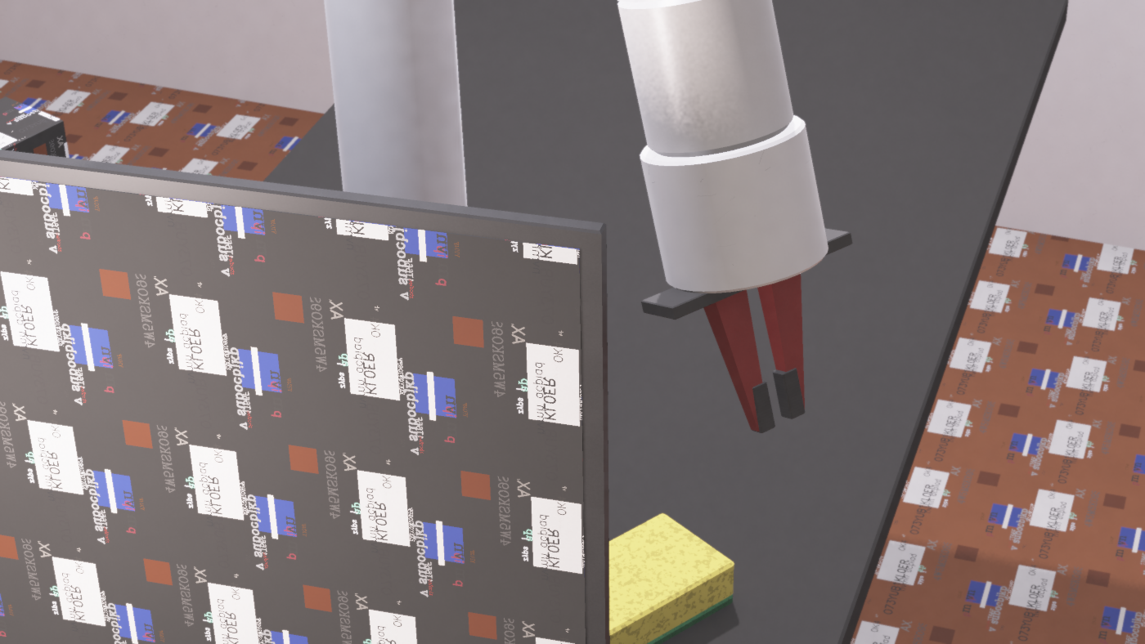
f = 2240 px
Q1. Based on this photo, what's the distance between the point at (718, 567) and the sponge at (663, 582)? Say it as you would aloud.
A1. Four centimetres.

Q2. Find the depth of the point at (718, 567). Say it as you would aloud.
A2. One hundred forty-one centimetres.

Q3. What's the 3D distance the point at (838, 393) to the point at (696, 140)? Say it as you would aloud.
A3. Seventy-one centimetres.

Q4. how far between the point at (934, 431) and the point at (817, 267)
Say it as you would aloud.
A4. One hundred forty-seven centimetres.

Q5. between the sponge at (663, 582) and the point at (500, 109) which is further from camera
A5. The point at (500, 109).

